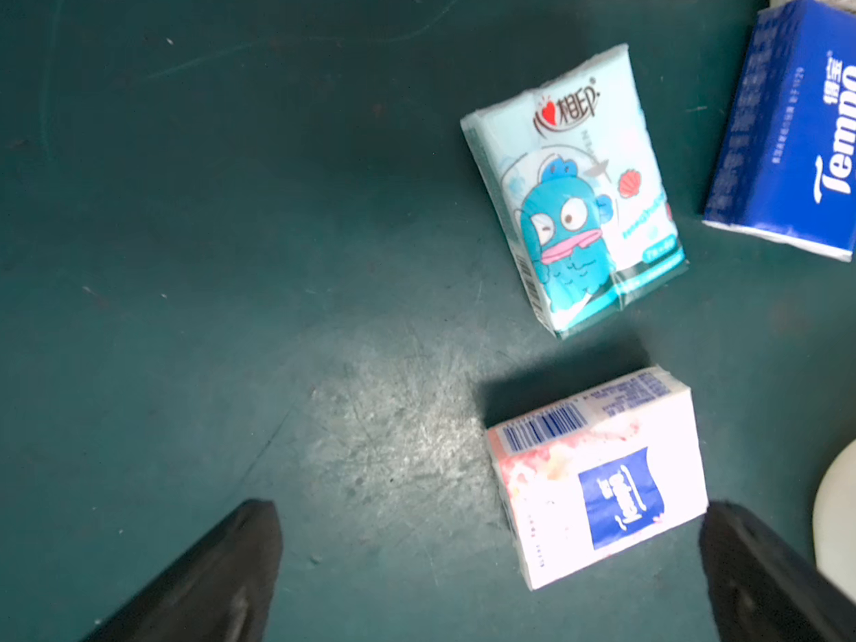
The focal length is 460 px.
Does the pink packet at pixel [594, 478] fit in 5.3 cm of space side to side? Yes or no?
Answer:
no
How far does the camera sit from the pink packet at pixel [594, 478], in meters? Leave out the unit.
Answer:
0.158
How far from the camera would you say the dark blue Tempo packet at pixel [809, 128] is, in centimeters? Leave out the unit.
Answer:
15.3
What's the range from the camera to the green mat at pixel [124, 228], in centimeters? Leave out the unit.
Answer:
13.8
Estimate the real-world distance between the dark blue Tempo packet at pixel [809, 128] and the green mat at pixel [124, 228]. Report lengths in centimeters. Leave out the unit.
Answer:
21.9
